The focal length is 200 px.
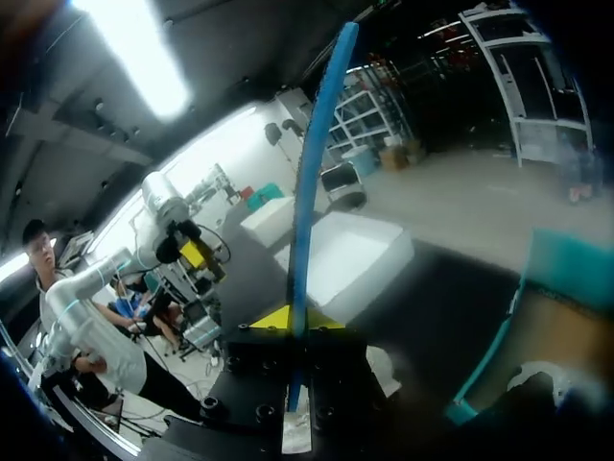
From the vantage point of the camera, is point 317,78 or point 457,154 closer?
point 457,154

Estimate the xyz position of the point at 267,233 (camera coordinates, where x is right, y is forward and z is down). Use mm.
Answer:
(-187, 1121, 12)

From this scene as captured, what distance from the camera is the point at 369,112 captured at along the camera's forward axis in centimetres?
282.7

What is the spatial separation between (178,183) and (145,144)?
51.09 inches

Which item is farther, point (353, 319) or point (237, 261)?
point (237, 261)

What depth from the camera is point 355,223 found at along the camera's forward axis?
61.8cm

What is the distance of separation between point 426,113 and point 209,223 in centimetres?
542.7

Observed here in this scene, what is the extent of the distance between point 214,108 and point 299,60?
86.76 inches

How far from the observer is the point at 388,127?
2721 millimetres

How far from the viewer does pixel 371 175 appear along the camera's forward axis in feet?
11.394

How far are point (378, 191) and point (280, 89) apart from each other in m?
3.693

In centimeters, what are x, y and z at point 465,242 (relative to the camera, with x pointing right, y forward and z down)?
(127.8, 118.4, 8.3)

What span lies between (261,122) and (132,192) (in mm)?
3483

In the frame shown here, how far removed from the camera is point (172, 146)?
3606 millimetres

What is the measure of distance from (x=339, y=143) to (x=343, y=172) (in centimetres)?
334.0

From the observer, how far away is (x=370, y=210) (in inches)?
96.12

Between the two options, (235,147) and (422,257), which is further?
(235,147)

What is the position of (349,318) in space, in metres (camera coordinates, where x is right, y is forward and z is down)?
(0.116, 0.440, 0.205)

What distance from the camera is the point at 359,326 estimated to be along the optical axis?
41.8 centimetres

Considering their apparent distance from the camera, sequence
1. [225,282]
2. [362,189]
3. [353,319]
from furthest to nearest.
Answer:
[362,189]
[225,282]
[353,319]

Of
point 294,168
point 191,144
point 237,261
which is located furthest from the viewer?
point 294,168

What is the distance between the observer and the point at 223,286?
1.030 m

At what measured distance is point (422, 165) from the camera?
102.92 inches
